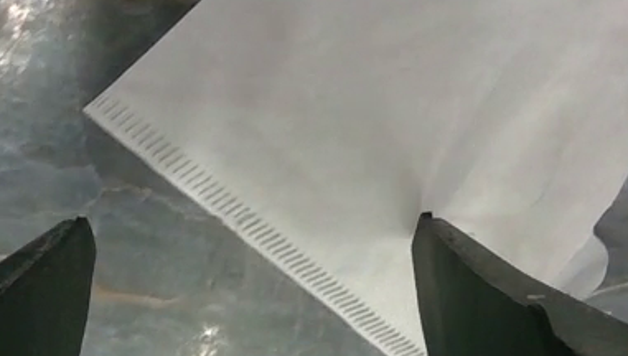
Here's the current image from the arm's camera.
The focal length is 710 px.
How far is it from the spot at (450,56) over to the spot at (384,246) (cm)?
4.6

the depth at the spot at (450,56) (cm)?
14.3

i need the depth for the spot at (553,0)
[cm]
13.9

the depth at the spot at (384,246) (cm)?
16.4

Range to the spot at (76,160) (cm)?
14.8

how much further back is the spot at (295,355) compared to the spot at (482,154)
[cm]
2.7

